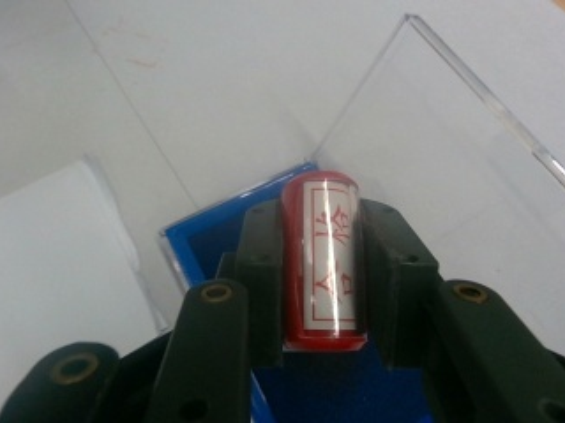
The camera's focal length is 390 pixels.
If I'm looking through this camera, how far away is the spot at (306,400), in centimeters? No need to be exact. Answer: 16
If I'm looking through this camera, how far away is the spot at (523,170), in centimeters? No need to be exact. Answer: 22
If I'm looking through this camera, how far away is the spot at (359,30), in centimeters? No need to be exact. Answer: 26
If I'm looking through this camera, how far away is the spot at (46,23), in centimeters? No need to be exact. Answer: 25
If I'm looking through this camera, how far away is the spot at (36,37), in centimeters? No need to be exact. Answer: 25
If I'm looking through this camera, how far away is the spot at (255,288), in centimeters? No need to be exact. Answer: 8
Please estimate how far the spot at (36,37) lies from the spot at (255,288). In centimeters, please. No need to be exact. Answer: 27
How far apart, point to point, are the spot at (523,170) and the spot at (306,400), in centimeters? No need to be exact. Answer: 18
